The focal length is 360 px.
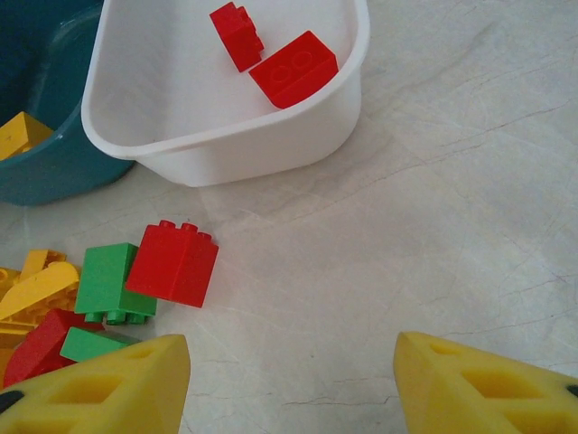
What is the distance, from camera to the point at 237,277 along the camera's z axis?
0.208 meters

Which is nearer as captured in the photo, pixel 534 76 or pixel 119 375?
pixel 119 375

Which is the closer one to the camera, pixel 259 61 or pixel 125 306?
pixel 125 306

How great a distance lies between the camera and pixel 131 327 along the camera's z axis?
8.61 inches

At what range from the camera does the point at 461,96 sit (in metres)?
0.204

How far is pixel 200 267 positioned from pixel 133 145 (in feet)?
0.287

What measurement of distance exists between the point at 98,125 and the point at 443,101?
19.7 cm

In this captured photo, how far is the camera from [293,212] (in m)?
0.212

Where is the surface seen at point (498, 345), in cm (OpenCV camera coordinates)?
(9.4, 5.6, 15.5)

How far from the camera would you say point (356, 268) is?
0.187 metres

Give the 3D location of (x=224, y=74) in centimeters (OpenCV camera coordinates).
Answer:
(-4.6, -10.9, 26.8)

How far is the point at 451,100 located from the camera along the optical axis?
0.672ft

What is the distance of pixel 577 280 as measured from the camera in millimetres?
154

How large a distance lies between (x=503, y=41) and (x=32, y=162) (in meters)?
0.292

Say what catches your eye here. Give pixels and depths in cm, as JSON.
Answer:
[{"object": "white tub", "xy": [271, 150], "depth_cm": 18.8}, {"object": "red lego", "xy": [172, 263], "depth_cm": 18.8}]

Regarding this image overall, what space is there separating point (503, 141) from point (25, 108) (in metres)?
0.396

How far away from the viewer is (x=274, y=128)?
16.6 centimetres

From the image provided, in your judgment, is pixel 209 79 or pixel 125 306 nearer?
pixel 125 306
